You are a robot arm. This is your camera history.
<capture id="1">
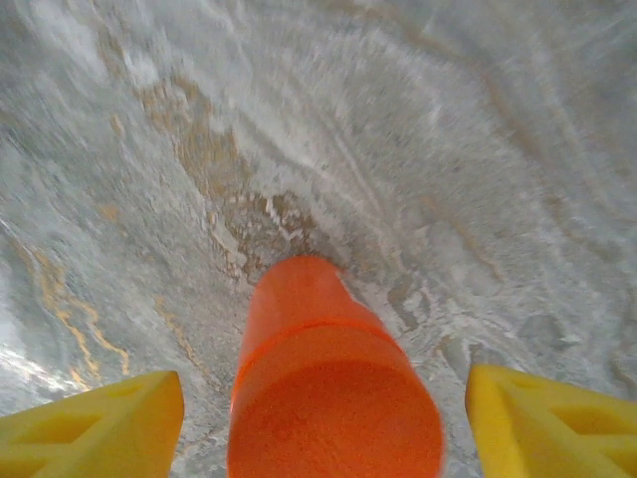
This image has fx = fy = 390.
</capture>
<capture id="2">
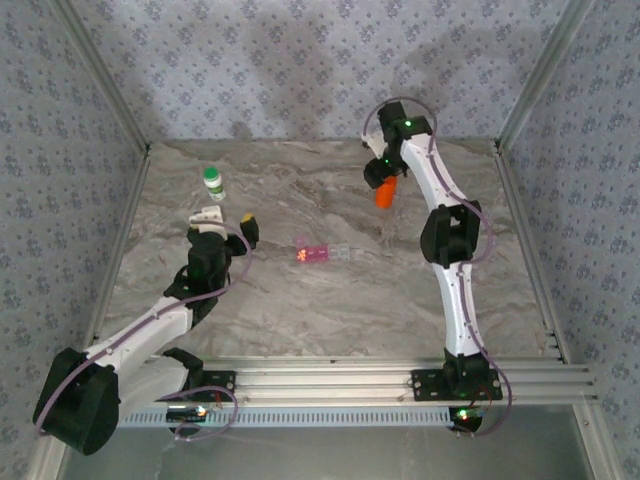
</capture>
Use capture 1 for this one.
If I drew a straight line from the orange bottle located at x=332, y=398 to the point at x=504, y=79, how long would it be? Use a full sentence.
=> The segment joining the orange bottle located at x=332, y=398 and the point at x=504, y=79 has a length of 17.7 cm.
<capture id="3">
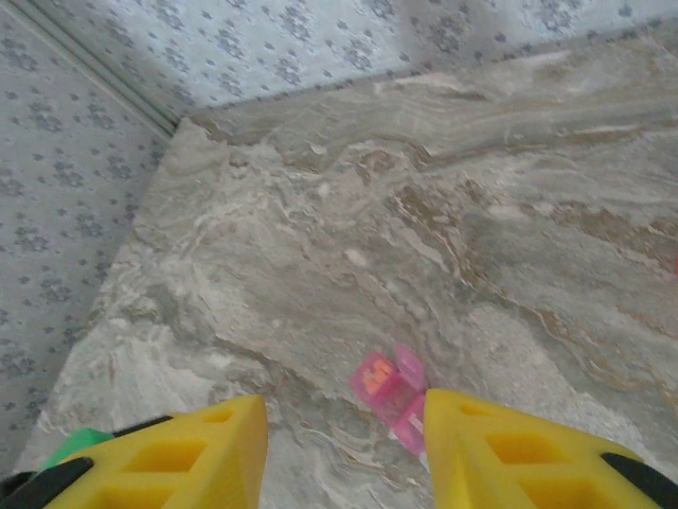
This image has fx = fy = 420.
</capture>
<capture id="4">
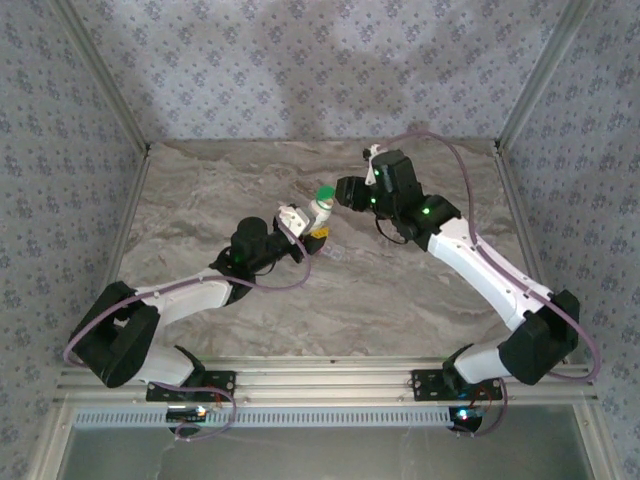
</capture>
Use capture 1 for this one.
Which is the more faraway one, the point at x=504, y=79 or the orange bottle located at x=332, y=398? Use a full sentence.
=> Of the point at x=504, y=79 and the orange bottle located at x=332, y=398, the more distant from the viewpoint is the point at x=504, y=79.
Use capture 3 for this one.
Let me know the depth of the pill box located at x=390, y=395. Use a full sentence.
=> The distance between the lens and the pill box located at x=390, y=395 is 34.9 cm.
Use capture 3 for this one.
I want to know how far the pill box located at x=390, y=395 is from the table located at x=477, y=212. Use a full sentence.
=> Between the pill box located at x=390, y=395 and the table located at x=477, y=212, the distance is 19.1 cm.
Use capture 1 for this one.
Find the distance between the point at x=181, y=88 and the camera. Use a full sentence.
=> The z-distance from the camera to the point at x=181, y=88 is 17.2 cm.
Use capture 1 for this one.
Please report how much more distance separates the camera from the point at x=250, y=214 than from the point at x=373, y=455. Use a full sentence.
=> Along the optical axis, the point at x=250, y=214 is offset behind the point at x=373, y=455 by 9.7 cm.
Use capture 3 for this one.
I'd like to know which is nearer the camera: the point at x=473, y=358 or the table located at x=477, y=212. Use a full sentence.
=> Out of the point at x=473, y=358 and the table located at x=477, y=212, closest to the camera is the point at x=473, y=358.
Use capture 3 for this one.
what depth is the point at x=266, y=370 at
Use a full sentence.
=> The point at x=266, y=370 sits 43.7 cm from the camera.
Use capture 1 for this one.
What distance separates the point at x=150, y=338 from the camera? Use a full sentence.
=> The point at x=150, y=338 has a depth from the camera of 18.7 cm.
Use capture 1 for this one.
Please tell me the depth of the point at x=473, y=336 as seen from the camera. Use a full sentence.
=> The camera sees the point at x=473, y=336 at a depth of 20.7 cm.
